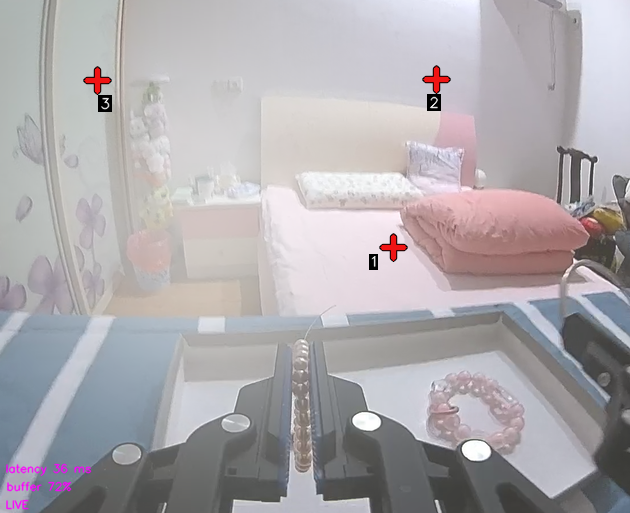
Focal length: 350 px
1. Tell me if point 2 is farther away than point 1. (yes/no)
yes
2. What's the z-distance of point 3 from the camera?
about 1.43 metres
